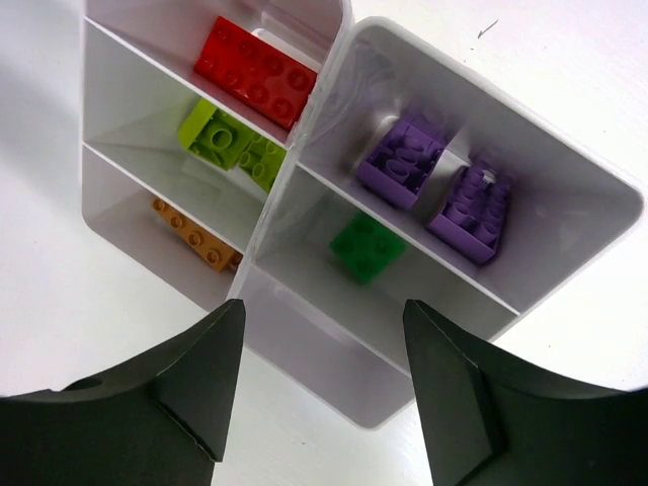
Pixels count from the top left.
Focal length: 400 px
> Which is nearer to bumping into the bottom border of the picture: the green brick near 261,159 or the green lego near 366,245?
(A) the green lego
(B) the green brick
A
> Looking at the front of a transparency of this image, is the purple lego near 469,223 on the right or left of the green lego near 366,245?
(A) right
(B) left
A
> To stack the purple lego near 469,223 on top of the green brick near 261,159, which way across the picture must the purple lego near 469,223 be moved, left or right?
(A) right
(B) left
B
